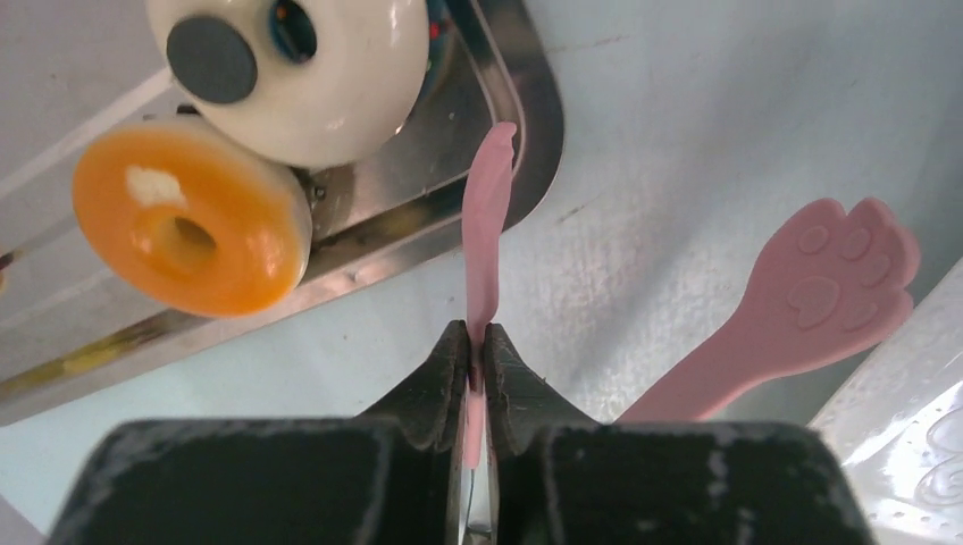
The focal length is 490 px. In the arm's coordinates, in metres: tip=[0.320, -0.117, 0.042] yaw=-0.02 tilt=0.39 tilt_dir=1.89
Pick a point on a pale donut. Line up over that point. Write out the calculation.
Pale donut: pixel (326, 107)
Where the gripper would land: (489, 277)
Offset right in the image: about -0.038 m
Offset up in the image: about 0.065 m
Image right, in the arm's axes = (cos(yaw), sin(yaw)) = (cos(-0.02), sin(-0.02)) = (1.000, -0.020)
Image up, in the arm's axes = (-sin(yaw), cos(yaw)) = (0.020, 1.000)
Move = offset right * image right + offset up * image up = -0.038 * (1.000, -0.020) + 0.065 * (0.020, 1.000) = (-0.037, 0.066) m
Target = tip + move = (0.320, -0.117) + (-0.037, 0.066) = (0.283, -0.051) m
Distance to move = sqrt((-0.037)^2 + 0.066^2) = 0.076 m
Lined up already (within 0.02 m)? 0.076 >= 0.02, so no
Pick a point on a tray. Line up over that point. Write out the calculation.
Tray: pixel (89, 334)
Where the gripper would land: (489, 277)
Offset right in the image: about -0.184 m
Offset up in the image: about -0.045 m
Image right, in the arm's axes = (cos(yaw), sin(yaw)) = (cos(-0.02), sin(-0.02)) = (1.000, -0.020)
Image up, in the arm's axes = (-sin(yaw), cos(yaw)) = (0.020, 1.000)
Move = offset right * image right + offset up * image up = -0.184 * (1.000, -0.020) + (-0.045) * (0.020, 1.000) = (-0.185, -0.041) m
Target = tip + move = (0.320, -0.117) + (-0.185, -0.041) = (0.135, -0.158) m
Distance to move = sqrt((-0.185)^2 + (-0.041)^2) = 0.189 m
Lined up already (within 0.02 m)? 0.189 >= 0.02, so no
